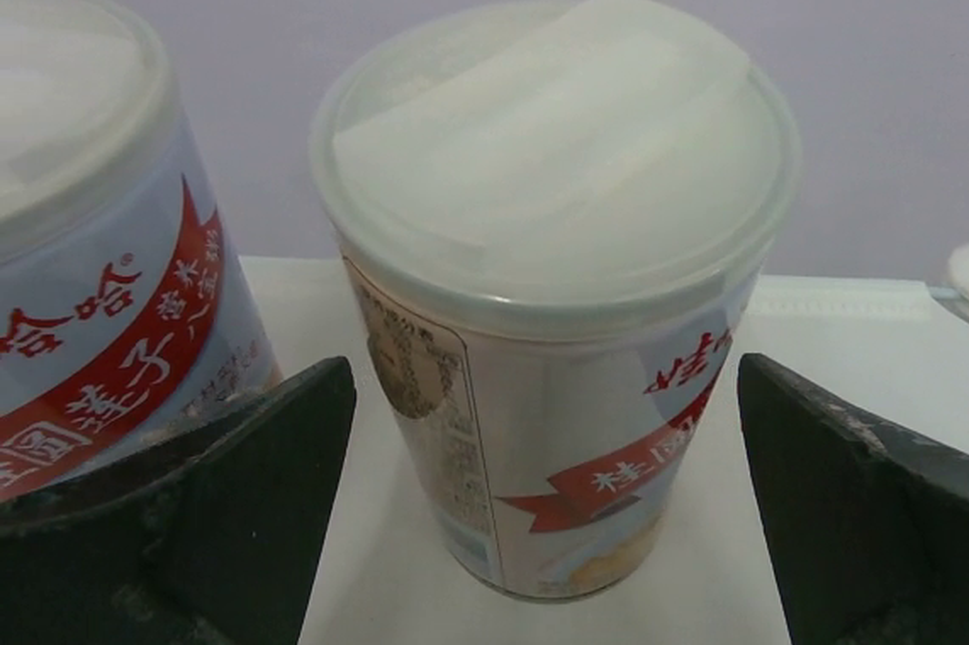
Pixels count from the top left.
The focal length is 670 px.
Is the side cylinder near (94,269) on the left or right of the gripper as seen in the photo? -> Left.
